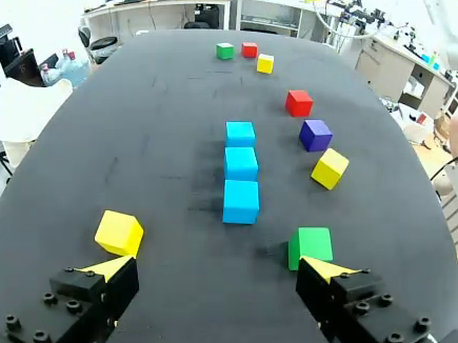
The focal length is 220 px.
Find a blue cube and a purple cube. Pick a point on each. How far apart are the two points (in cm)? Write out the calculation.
Blue cube: pixel (242, 204), depth ≈ 19.2 cm
Purple cube: pixel (315, 134), depth ≈ 25.3 cm
Gap in the image plane ≈ 12.6 cm
Depth gap = 25.3 - 19.2 = 6.1 cm
Distance = √(gap in the image plane² + depth gap²) = √(12.6² + 6.1²) = 14.0 cm
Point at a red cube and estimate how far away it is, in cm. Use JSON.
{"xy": [298, 102], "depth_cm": 30.4}
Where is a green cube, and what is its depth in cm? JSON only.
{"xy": [310, 242], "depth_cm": 16.9}
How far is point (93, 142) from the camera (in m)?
0.28
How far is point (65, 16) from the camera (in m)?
1.53
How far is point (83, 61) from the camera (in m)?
1.36
